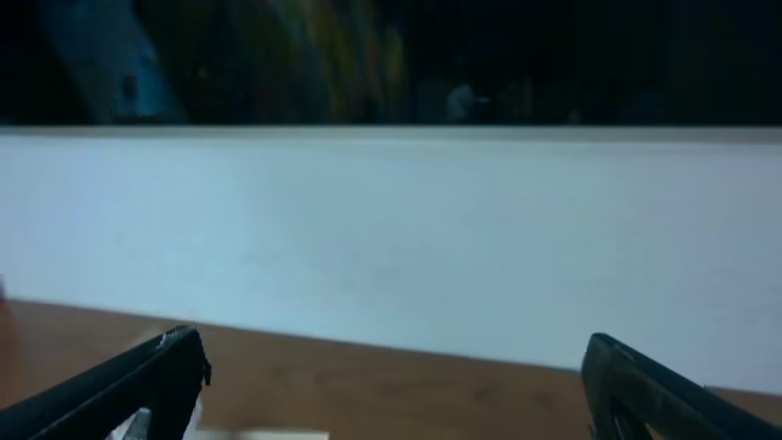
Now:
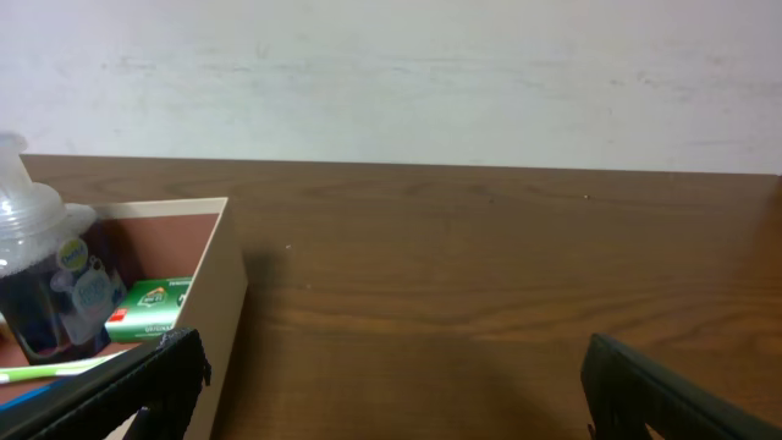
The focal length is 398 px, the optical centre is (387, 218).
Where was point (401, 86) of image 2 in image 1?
[469, 293]
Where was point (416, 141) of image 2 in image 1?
[482, 339]
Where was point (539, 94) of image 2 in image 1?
[598, 309]
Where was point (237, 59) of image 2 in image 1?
[333, 264]
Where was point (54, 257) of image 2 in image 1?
out of view
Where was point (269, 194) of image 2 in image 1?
[350, 388]
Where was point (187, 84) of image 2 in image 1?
[291, 279]
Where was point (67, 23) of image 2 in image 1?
[211, 231]
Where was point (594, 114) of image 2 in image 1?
[654, 329]
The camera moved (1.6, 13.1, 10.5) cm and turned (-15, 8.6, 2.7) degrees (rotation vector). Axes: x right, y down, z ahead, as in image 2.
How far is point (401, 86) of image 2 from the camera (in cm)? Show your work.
In image 1: (469, 293)
Lens distortion: small
With the camera's turn undone = (469, 293) rotated by (15, -8.6, -2.7) degrees = (408, 185)
Shift in y = 185 - 86 = 99 px
Pixels from centre = 185 - 218 = -33 px
Depth = (focal length * move down - pixels from centre * move ahead) / shift = (398 * 13.1 - (-33) * 10.5) / 99 = (5213.8 - (-346.5)) / 99 = 5560.3 / 99 = 56.2 cm
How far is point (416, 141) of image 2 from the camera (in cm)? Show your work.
In image 1: (482, 339)
Lens distortion: small
With the camera's turn undone = (482, 339) rotated by (15, -8.6, -2.7) degrees = (421, 227)
Shift in y = 227 - 141 = 86 px
Pixels from centre = 227 - 218 = 9 px
Depth = (focal length * move down - pixels from centre * move ahead) / shift = (398 * 13.1 - 9 * 10.5) / 86 = (5213.8 - 94.5) / 86 = 5119.3 / 86 = 59.5 cm
